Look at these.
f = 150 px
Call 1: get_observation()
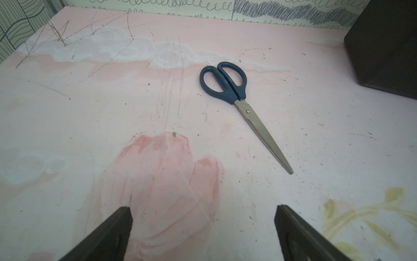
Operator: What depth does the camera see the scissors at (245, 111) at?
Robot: The depth is 7.8 in.
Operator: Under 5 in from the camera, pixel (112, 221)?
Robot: yes
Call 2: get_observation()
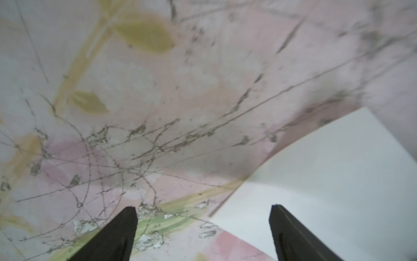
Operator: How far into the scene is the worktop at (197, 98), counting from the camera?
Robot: Close to 3.6 in.
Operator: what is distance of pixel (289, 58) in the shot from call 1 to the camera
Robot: Somewhere near 10.9 in.
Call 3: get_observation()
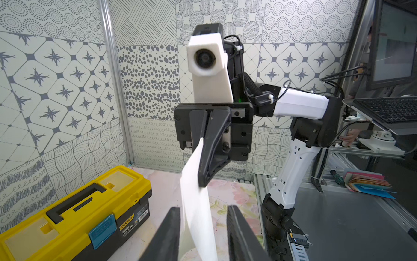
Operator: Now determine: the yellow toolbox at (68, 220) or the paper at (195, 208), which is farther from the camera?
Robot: That would be the yellow toolbox.
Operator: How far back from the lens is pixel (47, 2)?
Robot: Around 19.0 in.
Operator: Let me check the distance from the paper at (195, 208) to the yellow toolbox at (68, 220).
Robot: Around 18.4 in, point to point.
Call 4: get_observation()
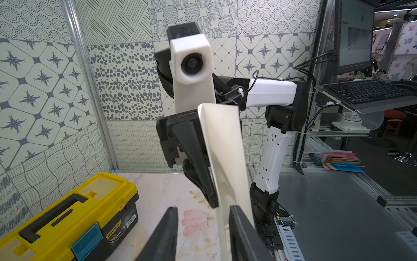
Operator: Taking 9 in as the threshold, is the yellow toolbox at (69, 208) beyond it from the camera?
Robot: yes
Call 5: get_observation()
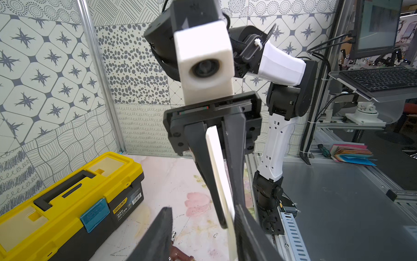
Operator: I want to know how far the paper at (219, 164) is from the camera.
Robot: Estimated at 4.7 in.
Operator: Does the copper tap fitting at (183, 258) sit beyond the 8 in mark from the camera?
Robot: yes
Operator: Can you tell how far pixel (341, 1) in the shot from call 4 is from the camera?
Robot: Approximately 18.4 in.
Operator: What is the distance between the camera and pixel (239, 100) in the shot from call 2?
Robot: About 3.7 in.
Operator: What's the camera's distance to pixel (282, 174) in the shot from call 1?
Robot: 6.5 in, roughly.
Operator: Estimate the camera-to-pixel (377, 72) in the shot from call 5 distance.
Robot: 24.2 in, roughly.
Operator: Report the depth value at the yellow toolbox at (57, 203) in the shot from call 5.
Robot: Maybe 15.3 in.
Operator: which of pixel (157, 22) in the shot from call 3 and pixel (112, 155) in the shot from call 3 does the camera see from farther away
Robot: Pixel (112, 155) in the shot from call 3, it's more distant.
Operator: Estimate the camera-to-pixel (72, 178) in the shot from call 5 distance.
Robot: Looks like 18.2 in.
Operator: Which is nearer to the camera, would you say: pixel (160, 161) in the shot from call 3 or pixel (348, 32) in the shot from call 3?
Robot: pixel (348, 32) in the shot from call 3
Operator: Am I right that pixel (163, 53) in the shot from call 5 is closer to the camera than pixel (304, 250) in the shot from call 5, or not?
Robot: yes
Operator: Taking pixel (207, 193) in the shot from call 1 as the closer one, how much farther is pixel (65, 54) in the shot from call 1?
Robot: Something like 3.4 in.
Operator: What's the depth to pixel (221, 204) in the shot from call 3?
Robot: It's roughly 26.7 in from the lens.
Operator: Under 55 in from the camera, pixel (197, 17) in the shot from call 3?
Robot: yes
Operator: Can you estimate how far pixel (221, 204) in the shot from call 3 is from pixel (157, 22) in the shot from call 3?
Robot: I get 31.3 in.
